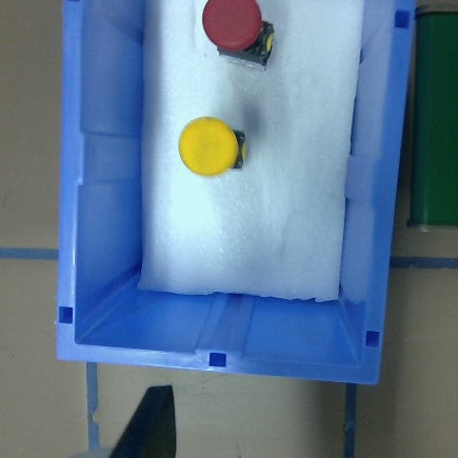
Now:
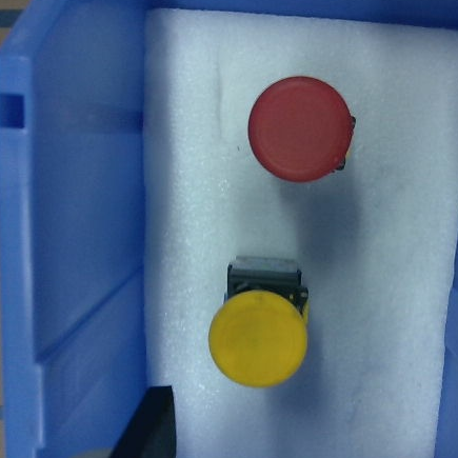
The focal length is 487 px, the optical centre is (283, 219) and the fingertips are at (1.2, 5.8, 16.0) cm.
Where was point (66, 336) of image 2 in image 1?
[96, 133]
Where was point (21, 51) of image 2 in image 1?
out of view
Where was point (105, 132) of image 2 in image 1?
[120, 30]
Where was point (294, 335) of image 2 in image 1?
[229, 141]
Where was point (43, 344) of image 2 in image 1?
[84, 125]
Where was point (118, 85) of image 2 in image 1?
[129, 6]
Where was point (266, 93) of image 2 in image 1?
out of view
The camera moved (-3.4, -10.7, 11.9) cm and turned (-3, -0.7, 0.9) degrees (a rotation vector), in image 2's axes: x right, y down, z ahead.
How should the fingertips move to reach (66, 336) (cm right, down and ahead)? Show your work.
Match in image 1: (96, 133)
Lens distortion: small
With the camera's turn undone = (96, 133) rotated by (3, 0.7, -0.9) degrees = (99, 110)
Parallax in y = 110 - 336 = -226 px
Pixels from centre = 110 - 219 = -109 px
Depth = (focal length * move down - pixels from centre * move ahead) / parallax = (487 * (-10.7) - (-109) * 11.9) / (-226) = (-5210.9 - (-1297.1)) / (-226) = -3913.8 / (-226) = 17.3 cm
Right of the camera = (x - centre x) * depth / focal length = (66 - 283) * 17.3 / 487 = -7.7 cm
Down from the camera = (y - centre y) * depth / focal length = (336 - 219) * 17.3 / 487 = 4.2 cm
Offset = (right, down, depth) - fingertips = (-7.7, 4.2, 17.3) - (1.2, 5.8, 16.0) = (-8.9, -1.6, 1.3) cm
Between the fingers? no
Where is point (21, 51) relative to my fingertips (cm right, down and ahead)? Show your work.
Match in image 1: out of view, so can't triangulate
Estimated depth ≈ 14.6 cm
Right of the camera = (x - centre x) * depth / focal length = (21 - 283) * 14.6 / 487 = -7.9 cm
Down from the camera = (y - centre y) * depth / focal length = (51 - 219) * 14.6 / 487 = -5.0 cm
Offset = (right, down, depth) - fingertips = (-7.9, -5.0, 14.6) - (1.2, 5.8, 16.0) = (-9.1, -10.8, -1.4) cm
Between the fingers? no
